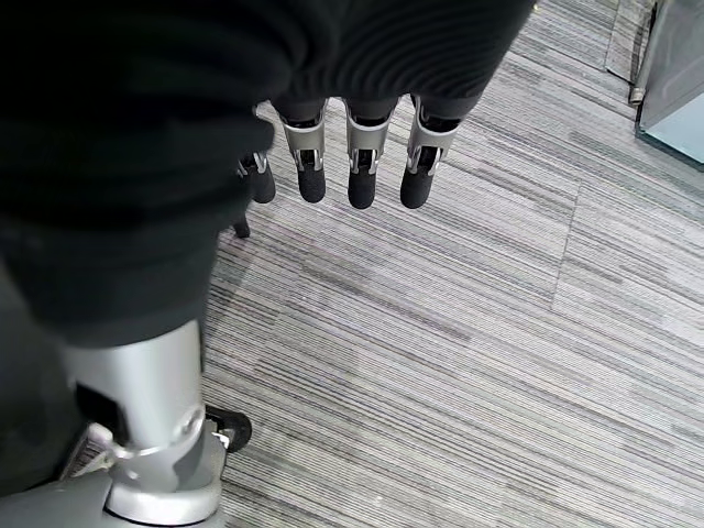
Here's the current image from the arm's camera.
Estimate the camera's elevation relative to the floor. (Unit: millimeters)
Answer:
595 mm
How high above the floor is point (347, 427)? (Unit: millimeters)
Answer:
0 mm
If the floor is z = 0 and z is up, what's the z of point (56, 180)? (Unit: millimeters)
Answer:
549 mm
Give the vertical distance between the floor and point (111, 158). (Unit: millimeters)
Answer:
549 mm
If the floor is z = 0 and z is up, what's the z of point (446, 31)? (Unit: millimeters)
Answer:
553 mm
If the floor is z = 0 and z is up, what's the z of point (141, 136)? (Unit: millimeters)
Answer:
550 mm
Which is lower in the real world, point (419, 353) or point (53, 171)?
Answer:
Point (419, 353)
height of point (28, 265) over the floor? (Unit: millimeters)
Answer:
542 mm
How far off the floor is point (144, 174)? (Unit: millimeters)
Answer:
545 mm
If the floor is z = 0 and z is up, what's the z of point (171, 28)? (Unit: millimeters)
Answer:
558 mm
